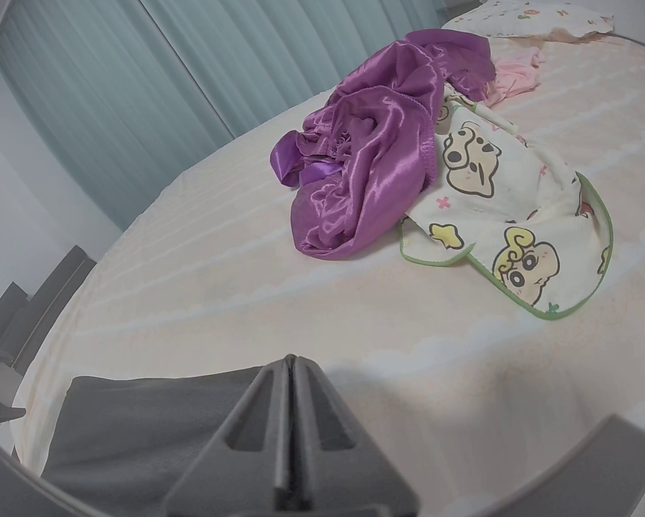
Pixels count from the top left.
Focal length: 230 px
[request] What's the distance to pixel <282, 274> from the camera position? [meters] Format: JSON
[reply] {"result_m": 0.198}
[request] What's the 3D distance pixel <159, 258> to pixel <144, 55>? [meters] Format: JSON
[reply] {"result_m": 1.608}
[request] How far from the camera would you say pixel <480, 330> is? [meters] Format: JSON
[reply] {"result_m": 0.108}
